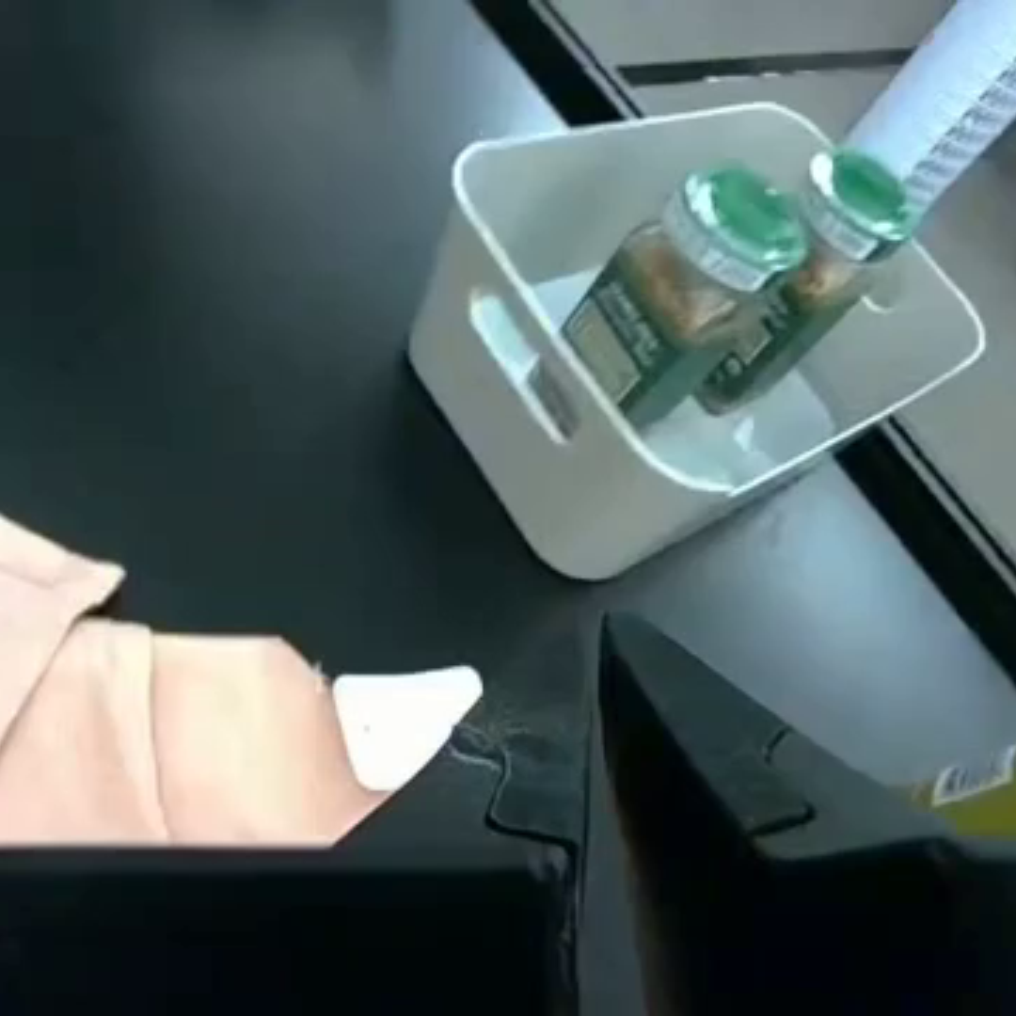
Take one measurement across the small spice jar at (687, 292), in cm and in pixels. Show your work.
Real span ≈ 4.6 cm
Endpoints: (626, 239), (732, 332)
Apparent span = √((732 - 626)² + (332 - 239)²) = 141 px
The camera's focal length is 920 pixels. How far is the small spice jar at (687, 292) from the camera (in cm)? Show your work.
Distance from the camera = focal length · real span / apparent span = 920 · 4.6 / 141 = 30.0 cm
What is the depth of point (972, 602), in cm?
39.9
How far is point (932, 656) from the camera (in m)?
0.378
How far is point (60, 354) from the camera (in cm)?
29.3
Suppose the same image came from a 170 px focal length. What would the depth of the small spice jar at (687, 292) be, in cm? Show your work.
Distance from the camera = focal length · real span / apparent span = 170 · 4.6 / 141 = 5.5 cm
